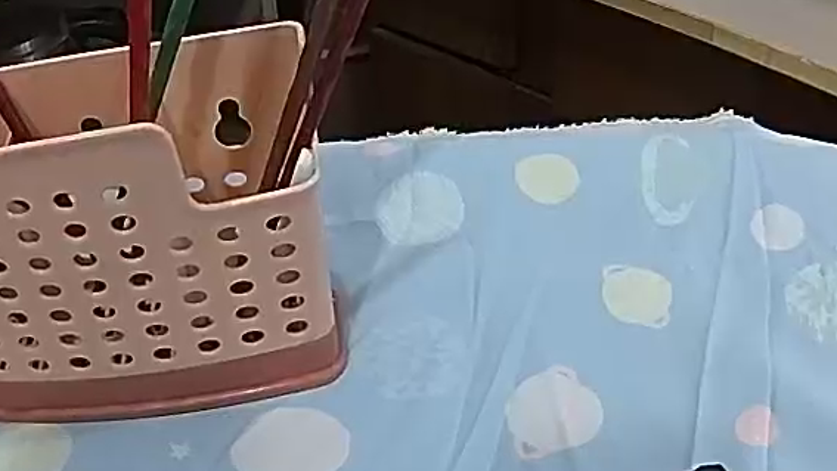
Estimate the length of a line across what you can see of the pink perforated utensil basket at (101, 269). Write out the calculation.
Real size ≈ 15.8 cm
Edges: (66, 58), (124, 417)
Apparent size = √((124 - 66)² + (417 - 58)²) = 364 px
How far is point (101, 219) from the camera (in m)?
0.33
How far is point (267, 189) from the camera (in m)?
0.36
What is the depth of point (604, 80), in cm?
79.5
